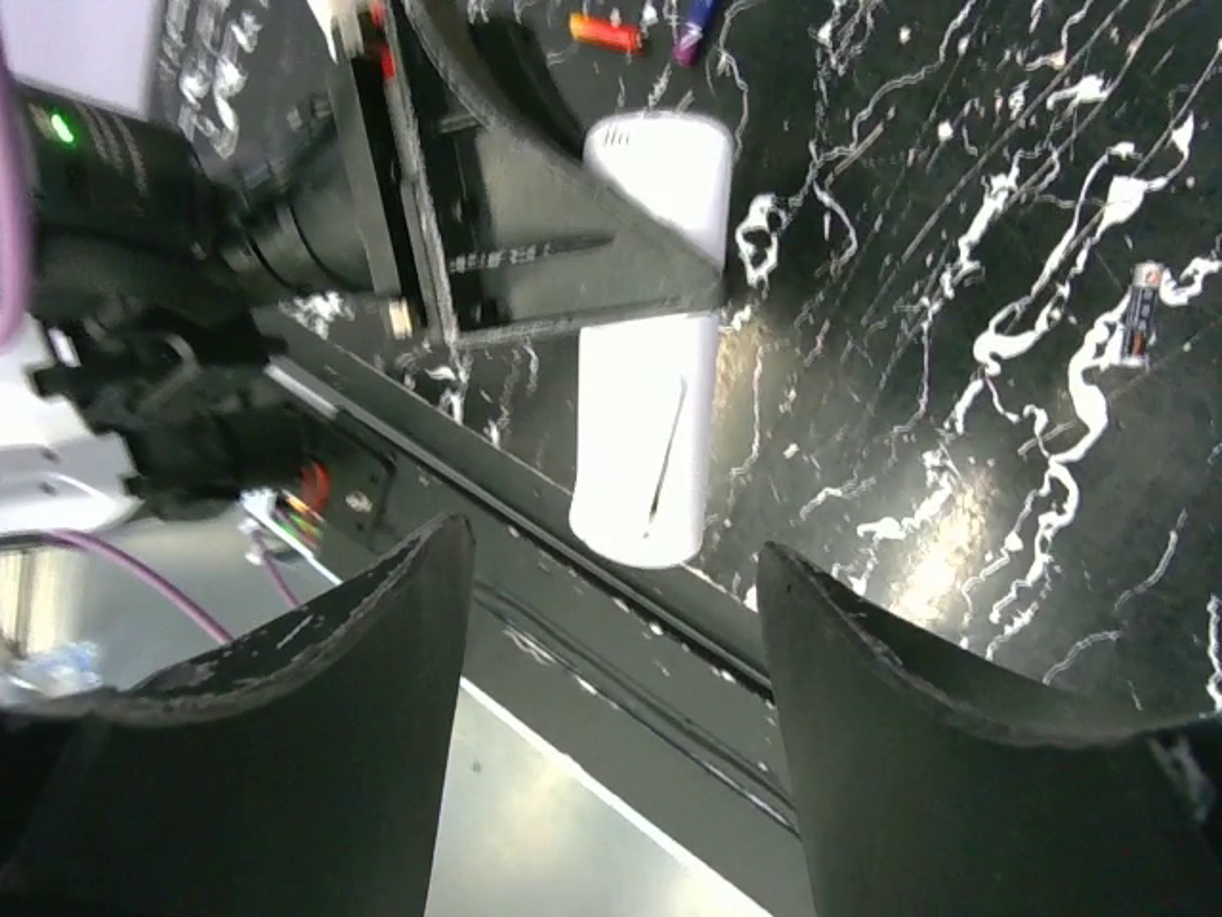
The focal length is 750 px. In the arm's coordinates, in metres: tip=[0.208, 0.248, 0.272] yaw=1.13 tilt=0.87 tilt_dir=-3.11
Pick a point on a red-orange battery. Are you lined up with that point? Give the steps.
Red-orange battery: at (631, 39)
Going straight down, the gripper lands at: (862, 445)
Error right in the picture ≈ -0.122 m
Error up in the picture ≈ 0.214 m
Picture right, in the arm's axes = (cos(yaw), sin(yaw)) = (cos(1.13), sin(1.13)) = (0.427, 0.904)
Picture up, in the arm's axes = (-sin(yaw), cos(yaw)) = (-0.904, 0.427)
Move = error right × picture right + error up × picture up = -0.122 × (0.427, 0.904) + 0.214 × (-0.904, 0.427) = (-0.246, -0.019) m
Target = tip + move = (0.208, 0.248) + (-0.246, -0.019) = (-0.038, 0.229) m
Distance to move = √((-0.246)² + (-0.019)²) = 0.247 m
Lined up (within 0.02 m)? 0.247 ≥ 0.02, so no
